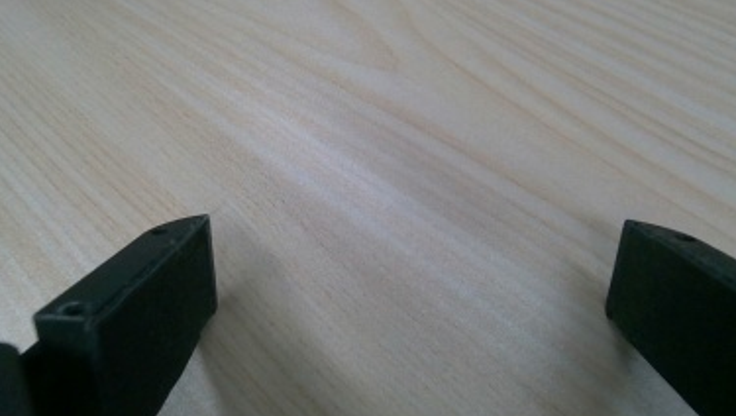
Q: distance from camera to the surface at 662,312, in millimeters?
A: approx. 73 mm
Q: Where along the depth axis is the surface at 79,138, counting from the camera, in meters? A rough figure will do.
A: approx. 0.12 m
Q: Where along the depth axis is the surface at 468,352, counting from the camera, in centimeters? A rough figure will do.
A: approx. 9 cm
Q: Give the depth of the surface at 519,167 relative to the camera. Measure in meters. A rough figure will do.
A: approx. 0.12 m
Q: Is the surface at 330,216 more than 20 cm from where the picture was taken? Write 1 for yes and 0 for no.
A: 0
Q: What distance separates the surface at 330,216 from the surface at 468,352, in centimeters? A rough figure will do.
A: approx. 5 cm
